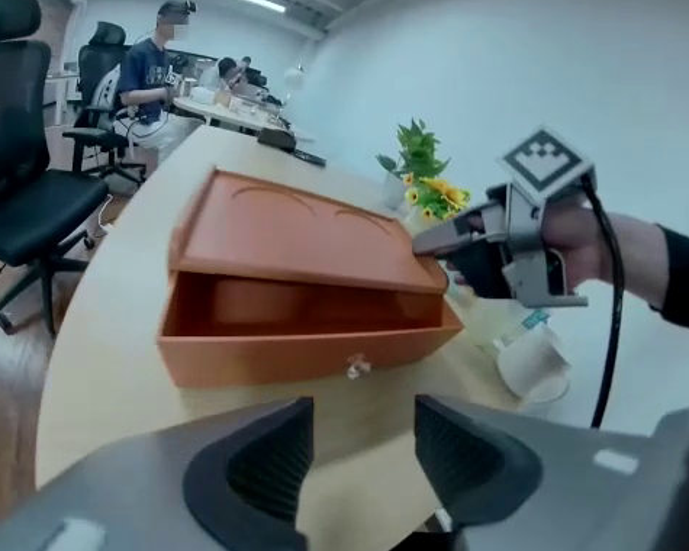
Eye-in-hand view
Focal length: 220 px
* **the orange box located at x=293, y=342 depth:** 11.6 cm
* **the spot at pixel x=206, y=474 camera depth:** 3.4 cm
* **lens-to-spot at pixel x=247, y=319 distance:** 17.4 cm
